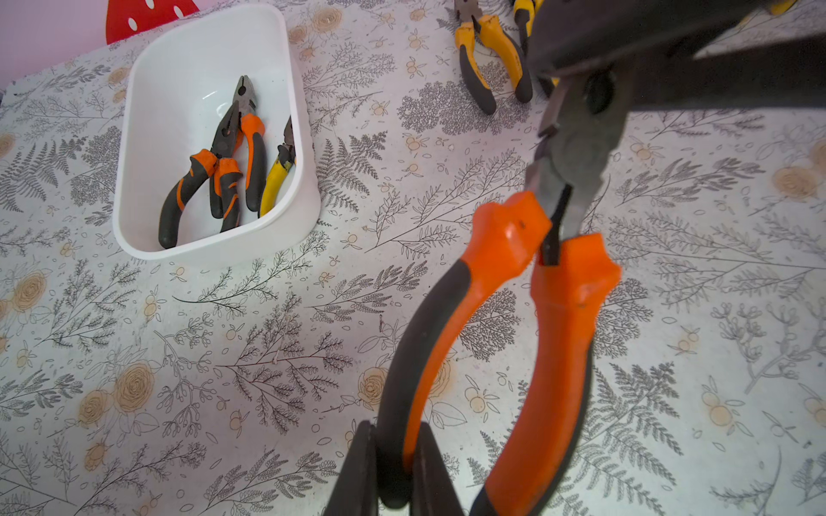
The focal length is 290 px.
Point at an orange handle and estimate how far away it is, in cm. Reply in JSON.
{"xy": [469, 276], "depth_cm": 7.0}
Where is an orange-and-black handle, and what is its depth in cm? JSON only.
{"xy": [202, 162], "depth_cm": 26.7}
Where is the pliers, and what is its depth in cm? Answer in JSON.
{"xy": [480, 24], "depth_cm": 28.1}
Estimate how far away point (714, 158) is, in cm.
22.7
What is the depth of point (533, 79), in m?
0.272
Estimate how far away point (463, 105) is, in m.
0.277
